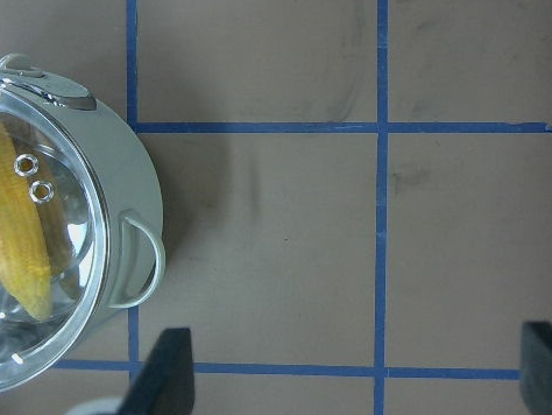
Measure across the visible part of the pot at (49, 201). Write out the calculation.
Real size: about 22.6 cm
Edges: (50, 74), (50, 365)
Size in pixels = 365 - 74 = 291 px
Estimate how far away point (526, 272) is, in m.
0.515
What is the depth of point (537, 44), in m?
0.506
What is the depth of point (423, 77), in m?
0.513
